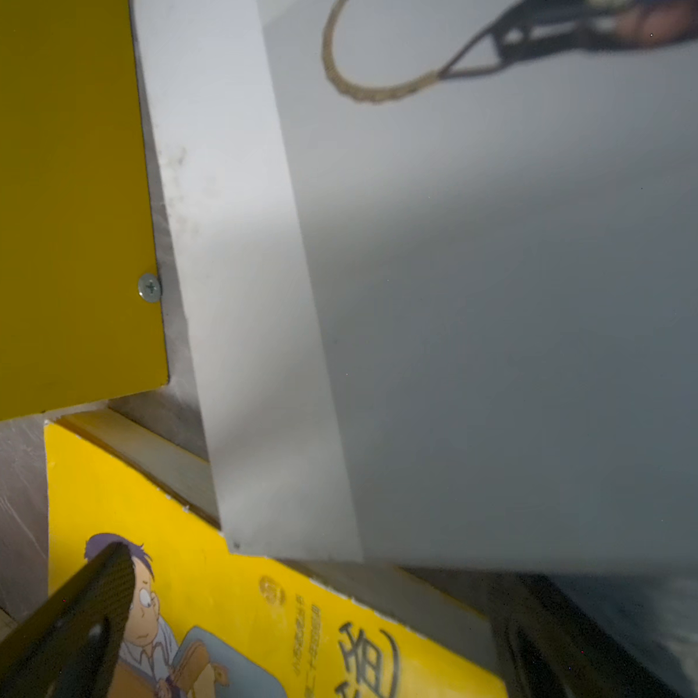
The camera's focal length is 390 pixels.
1. find the forward offset of the yellow cartoon book from the fingertips along the gripper's pointing direction
The yellow cartoon book is 1.0 cm ahead.
2. wrist cam says up or down from the gripper axis for the yellow cartoon book?
Down, toward the yellow cartoon book.
3. Sideways distance, fingertips to the yellow cartoon book?
1.9 cm left.
